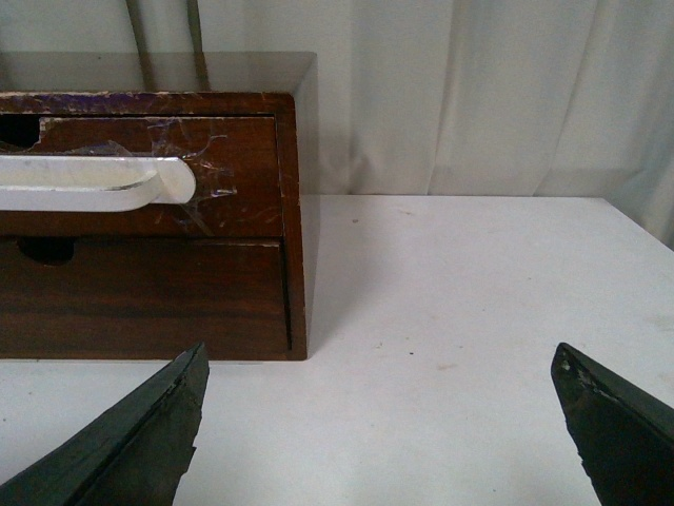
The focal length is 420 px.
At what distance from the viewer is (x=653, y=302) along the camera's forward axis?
43.4 cm

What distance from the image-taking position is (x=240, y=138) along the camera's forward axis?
249mm

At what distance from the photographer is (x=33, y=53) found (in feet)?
1.591

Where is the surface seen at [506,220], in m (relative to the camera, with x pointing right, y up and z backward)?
(0.236, 0.052, -0.586)

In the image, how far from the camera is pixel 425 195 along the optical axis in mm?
658

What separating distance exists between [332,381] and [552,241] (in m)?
0.367

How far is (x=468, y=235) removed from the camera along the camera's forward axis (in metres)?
0.550

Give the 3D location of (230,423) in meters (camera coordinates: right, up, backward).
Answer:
(-0.078, -0.119, -0.302)

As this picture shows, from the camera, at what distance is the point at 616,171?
0.620 metres

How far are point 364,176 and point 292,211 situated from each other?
38.2cm

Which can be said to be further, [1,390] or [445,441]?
[1,390]

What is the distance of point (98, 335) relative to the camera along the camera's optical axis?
33.3 cm

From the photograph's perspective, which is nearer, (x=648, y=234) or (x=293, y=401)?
(x=293, y=401)

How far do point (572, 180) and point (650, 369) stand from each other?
36.2cm

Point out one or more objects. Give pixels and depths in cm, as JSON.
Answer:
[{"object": "drawer", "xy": [248, 137], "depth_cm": 24.9}]

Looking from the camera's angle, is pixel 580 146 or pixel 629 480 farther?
pixel 580 146

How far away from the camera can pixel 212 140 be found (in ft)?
0.820

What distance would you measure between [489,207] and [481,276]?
194 mm
